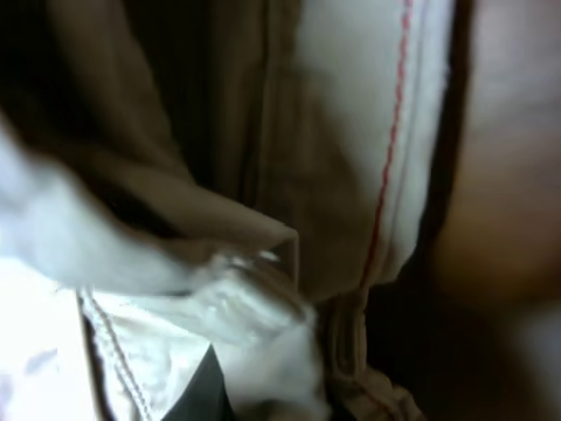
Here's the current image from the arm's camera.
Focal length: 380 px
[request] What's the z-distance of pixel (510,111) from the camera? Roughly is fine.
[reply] It's about 7 cm away.
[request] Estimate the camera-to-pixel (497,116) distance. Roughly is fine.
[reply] Roughly 7 cm from the viewpoint.
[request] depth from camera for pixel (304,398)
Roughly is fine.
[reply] It's roughly 6 cm from the lens.
